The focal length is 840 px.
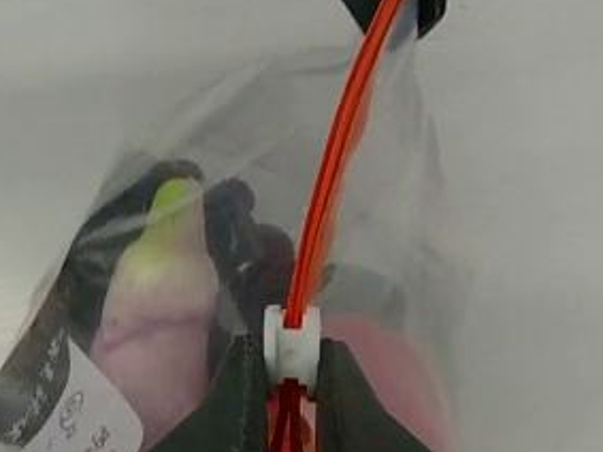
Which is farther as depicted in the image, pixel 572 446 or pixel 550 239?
pixel 550 239

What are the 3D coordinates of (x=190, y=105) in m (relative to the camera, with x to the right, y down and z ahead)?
(-0.057, -0.061, 0.428)

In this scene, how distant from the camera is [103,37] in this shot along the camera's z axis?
433mm

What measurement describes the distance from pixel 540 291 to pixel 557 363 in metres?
0.038

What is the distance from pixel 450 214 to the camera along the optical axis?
1.430ft

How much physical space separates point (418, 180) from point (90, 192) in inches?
6.56

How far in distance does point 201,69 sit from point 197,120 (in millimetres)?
31

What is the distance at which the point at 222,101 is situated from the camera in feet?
1.417

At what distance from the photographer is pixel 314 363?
13.2 centimetres

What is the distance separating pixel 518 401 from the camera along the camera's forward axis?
407 millimetres

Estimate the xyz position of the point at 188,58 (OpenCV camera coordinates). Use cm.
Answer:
(-5.9, -8.7, 43.8)

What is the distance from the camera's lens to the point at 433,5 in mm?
160

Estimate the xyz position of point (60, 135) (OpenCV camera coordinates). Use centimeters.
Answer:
(-11.8, -4.4, 41.0)

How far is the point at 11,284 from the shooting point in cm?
38.0

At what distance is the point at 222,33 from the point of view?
1.469ft

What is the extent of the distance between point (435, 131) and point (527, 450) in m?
0.172

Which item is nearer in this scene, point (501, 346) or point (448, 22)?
point (501, 346)

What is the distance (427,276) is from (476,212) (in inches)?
1.86

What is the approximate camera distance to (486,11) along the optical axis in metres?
0.487

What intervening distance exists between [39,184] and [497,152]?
0.785 ft
